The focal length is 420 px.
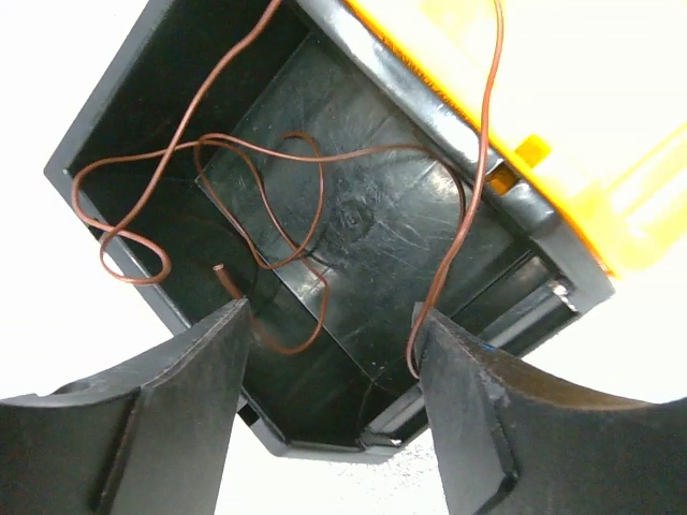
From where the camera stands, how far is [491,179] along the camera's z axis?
0.370 ft

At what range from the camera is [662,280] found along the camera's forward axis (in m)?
0.169

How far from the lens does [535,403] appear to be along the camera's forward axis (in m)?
0.063

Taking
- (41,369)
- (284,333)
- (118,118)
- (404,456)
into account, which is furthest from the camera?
(41,369)

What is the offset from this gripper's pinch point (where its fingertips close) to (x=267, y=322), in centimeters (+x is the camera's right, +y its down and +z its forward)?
(-2.8, 0.9, 3.5)

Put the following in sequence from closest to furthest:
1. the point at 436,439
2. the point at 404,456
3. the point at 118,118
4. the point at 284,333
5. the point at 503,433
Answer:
the point at 503,433, the point at 436,439, the point at 118,118, the point at 284,333, the point at 404,456

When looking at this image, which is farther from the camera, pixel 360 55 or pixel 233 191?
pixel 233 191

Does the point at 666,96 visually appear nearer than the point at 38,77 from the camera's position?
Yes

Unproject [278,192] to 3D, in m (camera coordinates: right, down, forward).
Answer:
(-0.029, -0.035, 0.213)

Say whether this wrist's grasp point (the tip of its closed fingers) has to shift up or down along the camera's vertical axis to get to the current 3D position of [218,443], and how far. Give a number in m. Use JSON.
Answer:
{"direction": "down", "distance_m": 0.032}

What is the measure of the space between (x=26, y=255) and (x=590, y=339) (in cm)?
33.8

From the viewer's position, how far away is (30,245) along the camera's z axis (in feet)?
0.918

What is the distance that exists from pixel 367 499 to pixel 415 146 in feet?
0.602

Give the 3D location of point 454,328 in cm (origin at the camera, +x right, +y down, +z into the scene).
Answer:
(3.2, 1.8, 11.4)

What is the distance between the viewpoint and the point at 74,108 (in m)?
0.253

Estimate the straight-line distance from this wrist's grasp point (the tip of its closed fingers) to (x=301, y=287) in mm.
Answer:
68

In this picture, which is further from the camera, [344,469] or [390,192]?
[344,469]

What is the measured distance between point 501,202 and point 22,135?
11.83 inches

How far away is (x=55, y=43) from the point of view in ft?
0.824

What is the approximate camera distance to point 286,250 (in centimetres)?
21.6

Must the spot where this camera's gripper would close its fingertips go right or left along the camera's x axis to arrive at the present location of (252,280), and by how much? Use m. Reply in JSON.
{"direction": "left", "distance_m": 0.038}

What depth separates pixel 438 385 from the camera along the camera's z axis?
0.379 feet

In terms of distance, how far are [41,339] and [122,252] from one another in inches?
7.58

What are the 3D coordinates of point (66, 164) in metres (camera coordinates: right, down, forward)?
(-0.101, -0.036, 0.156)

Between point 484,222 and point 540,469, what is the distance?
0.137m

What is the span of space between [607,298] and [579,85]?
0.087 metres

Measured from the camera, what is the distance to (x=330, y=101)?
19.8 cm
